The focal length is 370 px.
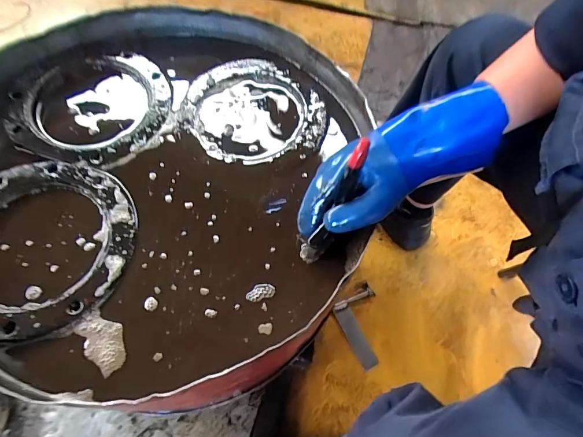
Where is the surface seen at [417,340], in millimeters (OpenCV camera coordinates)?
(256, 247, 753)

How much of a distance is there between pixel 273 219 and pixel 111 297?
0.208 meters

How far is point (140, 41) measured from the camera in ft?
2.072

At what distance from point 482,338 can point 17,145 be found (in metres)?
0.868

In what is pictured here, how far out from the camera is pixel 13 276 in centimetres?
43.5

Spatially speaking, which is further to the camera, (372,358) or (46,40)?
(372,358)

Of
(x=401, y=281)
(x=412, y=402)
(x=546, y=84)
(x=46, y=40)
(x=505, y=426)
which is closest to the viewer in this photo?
(x=505, y=426)

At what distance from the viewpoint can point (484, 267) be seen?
0.813 meters

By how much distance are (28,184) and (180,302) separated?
0.851 ft

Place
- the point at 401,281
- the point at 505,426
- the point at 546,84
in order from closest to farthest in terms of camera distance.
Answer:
the point at 505,426 → the point at 546,84 → the point at 401,281

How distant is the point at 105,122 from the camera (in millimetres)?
543

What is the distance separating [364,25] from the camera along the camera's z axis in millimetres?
1215

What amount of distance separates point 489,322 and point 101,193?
0.770 meters

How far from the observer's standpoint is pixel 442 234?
2.823 ft

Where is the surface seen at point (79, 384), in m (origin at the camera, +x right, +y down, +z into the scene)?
(-0.217, 0.170, 0.380)

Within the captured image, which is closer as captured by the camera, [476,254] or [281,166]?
[281,166]

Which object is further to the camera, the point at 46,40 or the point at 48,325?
the point at 46,40

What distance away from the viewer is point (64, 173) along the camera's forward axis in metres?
0.494

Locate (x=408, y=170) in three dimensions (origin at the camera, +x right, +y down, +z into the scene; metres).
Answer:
(0.123, -0.050, 0.390)

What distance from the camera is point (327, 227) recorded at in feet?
1.358

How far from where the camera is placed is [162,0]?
145.9cm

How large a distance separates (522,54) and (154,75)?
19.55 inches

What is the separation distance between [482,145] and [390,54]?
0.803 m
